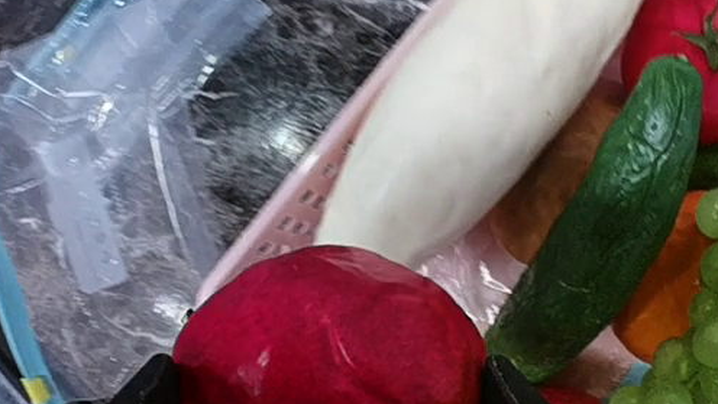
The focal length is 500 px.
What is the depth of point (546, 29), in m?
0.16
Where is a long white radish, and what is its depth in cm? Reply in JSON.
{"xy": [501, 73], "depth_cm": 16.2}
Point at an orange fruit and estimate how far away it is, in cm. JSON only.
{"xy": [660, 291], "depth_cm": 16.2}
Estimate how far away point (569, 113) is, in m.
0.17
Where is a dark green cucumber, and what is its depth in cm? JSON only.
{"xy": [610, 219], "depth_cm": 14.5}
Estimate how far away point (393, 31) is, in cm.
29.9
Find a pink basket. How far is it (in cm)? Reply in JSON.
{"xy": [291, 204], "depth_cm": 20.7}
